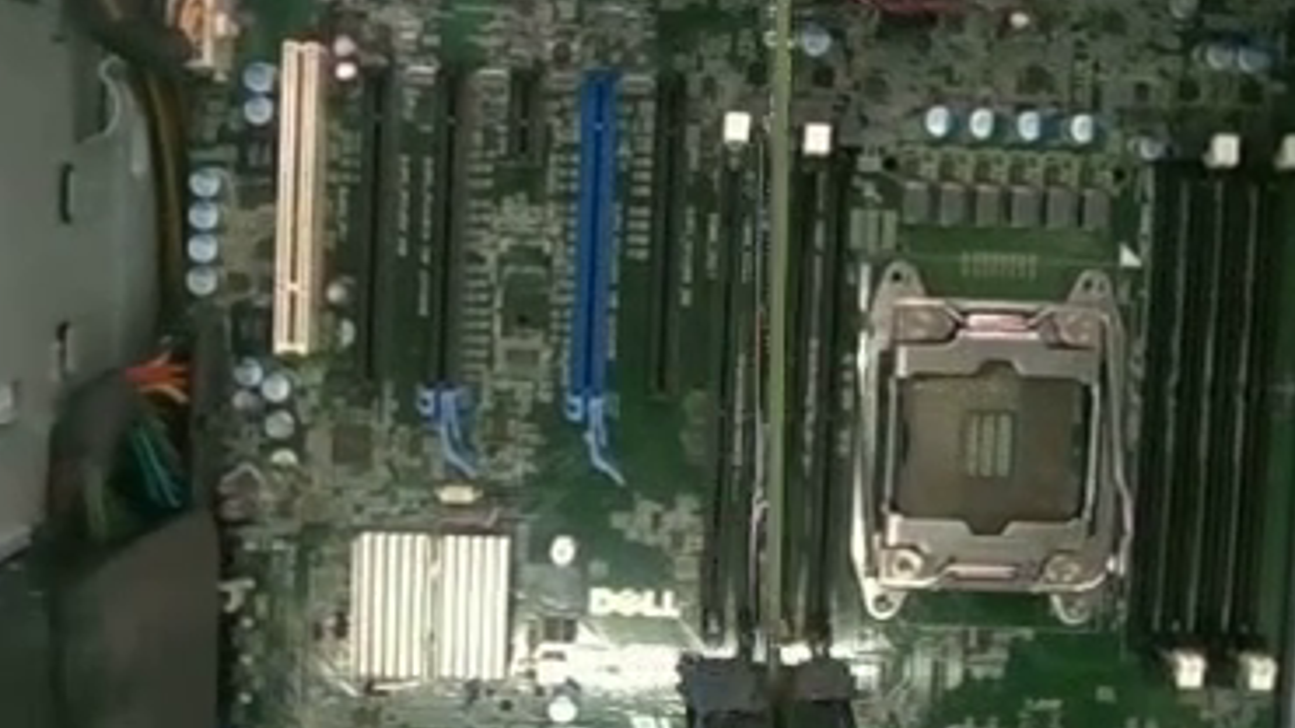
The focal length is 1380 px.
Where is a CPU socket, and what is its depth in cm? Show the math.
Position in the image: (988, 397)
Opposite edges: (990, 302), (990, 589)
Size in pixels = 589 - 302 = 287 px
Actual size ≈ 8.2 cm
Depth = focal length * actual size / size in pixels = 1380 * 8.2 / 287 = 39.4 cm
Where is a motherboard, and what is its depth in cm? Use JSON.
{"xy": [750, 292], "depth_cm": 39.2}
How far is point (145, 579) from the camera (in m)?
0.323
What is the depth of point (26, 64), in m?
0.309
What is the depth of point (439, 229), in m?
0.383
